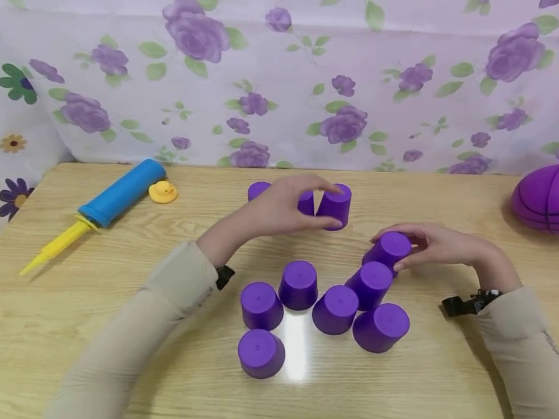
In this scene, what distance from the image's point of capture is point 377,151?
1.836ft

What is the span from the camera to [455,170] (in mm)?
595

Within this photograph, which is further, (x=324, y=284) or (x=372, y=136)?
(x=372, y=136)

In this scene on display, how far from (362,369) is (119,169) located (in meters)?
0.611

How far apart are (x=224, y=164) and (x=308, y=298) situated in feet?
1.166

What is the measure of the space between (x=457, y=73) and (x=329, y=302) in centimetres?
42.4

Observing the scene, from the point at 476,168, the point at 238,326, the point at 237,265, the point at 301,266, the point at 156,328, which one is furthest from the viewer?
the point at 476,168

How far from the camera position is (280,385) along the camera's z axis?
36.4cm

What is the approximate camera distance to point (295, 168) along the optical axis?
1.969 ft

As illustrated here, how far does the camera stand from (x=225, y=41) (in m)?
0.410

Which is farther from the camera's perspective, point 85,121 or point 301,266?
point 85,121

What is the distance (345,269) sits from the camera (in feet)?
1.558

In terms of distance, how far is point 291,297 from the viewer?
40.4 centimetres

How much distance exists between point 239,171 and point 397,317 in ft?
1.387

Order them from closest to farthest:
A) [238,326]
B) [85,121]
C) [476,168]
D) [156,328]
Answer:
[156,328], [238,326], [85,121], [476,168]

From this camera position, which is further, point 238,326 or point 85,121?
point 85,121

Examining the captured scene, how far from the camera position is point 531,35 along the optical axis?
0.379 meters

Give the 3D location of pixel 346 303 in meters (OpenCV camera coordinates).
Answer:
(0.083, 0.128, 0.347)

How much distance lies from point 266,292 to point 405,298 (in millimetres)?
235

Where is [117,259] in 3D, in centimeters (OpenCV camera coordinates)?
(-26.2, 9.0, 48.2)

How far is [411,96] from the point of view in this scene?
461mm

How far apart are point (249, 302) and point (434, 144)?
0.471 m

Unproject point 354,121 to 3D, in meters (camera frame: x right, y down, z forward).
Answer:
(0.137, -0.178, 0.513)
